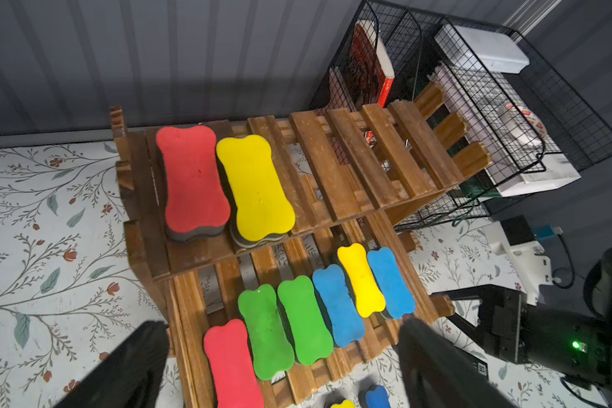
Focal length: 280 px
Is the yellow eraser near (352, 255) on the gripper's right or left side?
right
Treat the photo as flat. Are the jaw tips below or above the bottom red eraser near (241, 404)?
above
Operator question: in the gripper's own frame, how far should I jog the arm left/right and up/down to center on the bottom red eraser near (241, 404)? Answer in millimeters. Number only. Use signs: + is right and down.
(-29, +158)
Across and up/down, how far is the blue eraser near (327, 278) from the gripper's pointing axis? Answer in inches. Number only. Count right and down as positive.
(+2.0, +5.1)
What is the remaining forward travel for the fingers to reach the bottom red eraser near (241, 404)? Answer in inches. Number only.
2.2
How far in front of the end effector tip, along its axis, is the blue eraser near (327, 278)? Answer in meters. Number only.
0.150
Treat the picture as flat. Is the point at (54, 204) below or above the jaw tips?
above
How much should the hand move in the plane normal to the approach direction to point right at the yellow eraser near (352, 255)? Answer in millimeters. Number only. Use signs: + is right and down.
(+81, +125)
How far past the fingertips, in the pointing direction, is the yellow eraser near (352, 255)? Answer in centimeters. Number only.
17.6
